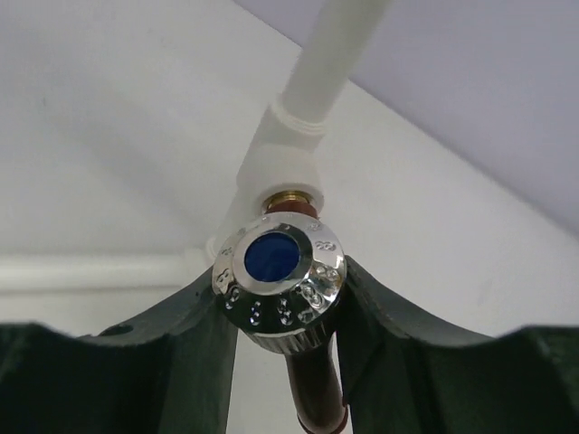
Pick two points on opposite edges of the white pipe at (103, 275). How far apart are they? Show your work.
True size ≈ 2.9 cm
Opposite edges: (103, 255), (104, 289)
Apparent size = √((104 − 103)² + (289 − 255)²) = 34 px
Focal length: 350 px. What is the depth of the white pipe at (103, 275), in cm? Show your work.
Distance from the camera = focal length × true size / apparent size = 350 × 2.9 / 34 = 29.9 cm
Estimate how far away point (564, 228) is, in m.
0.60
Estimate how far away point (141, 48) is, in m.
0.48
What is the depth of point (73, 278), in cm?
27.1
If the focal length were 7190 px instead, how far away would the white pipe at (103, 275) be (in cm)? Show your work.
Distance from the camera = focal length × true size / apparent size = 7190 × 2.9 / 34 = 613.3 cm
